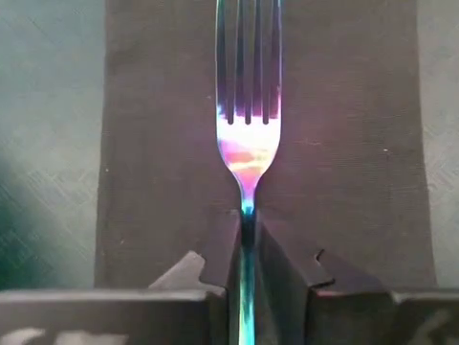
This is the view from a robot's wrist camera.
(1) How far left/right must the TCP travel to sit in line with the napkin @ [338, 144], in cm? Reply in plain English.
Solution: The side offset from the fingertips to the napkin @ [338, 144] works out to 3.3 cm right.
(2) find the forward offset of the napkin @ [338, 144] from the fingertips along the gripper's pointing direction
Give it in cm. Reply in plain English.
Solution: Counting only the direction the gripper points, the napkin @ [338, 144] is ahead of the jaw tips by 1.8 cm.
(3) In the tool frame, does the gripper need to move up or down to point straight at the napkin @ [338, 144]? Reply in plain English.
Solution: For pointing at the napkin @ [338, 144], the required vertical shift in the gripper frame is up.
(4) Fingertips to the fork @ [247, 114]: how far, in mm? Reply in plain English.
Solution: The gap from the gripper tips to the fork @ [247, 114] is around 40 mm.
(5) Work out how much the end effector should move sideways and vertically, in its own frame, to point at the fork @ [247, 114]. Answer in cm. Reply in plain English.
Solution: To line the gripper up with the fork @ [247, 114] in its own frame, it should move 0.2 cm left and 3.4 cm up.
